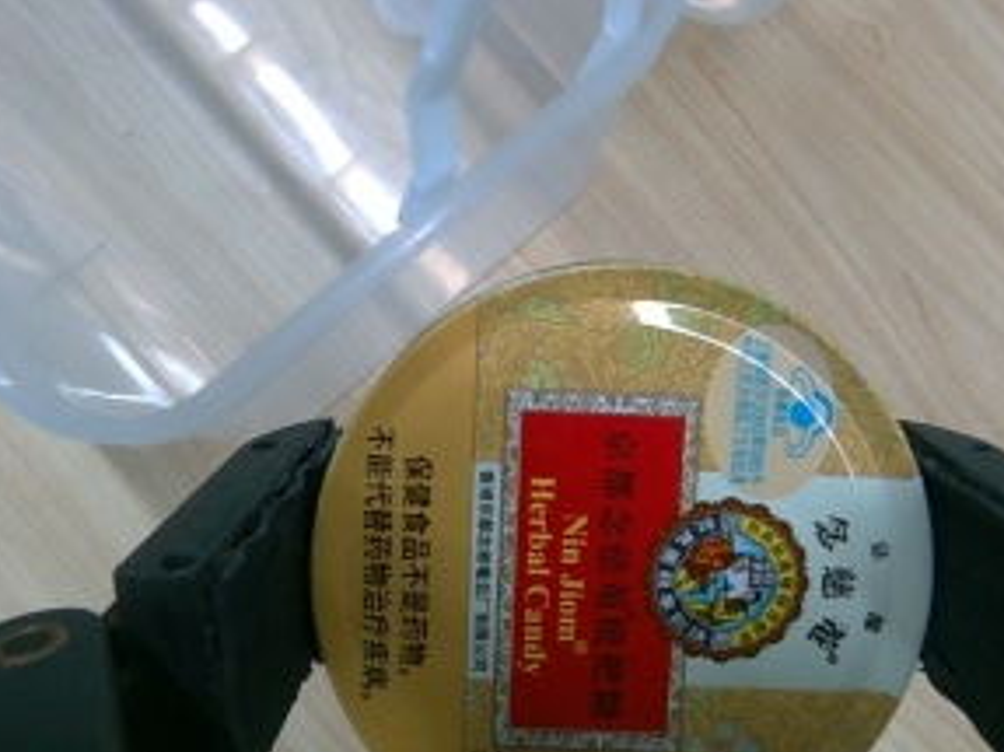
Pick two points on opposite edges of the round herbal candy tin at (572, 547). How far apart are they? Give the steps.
Physical size ≈ 6.5 cm
Opposite edges: (316, 547), (928, 547)
Size in pixels = 928 − 316 = 612 px
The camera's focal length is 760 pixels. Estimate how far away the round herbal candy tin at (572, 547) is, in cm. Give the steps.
Distance = focal length × physical size / size in pixels = 760 × 6.5 / 612 = 8.1 cm
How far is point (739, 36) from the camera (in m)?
0.287
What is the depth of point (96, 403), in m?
0.252
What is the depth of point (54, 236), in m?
0.256
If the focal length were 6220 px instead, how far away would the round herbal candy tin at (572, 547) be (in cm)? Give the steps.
Distance = focal length × physical size / size in pixels = 6220 × 6.5 / 612 = 66.1 cm
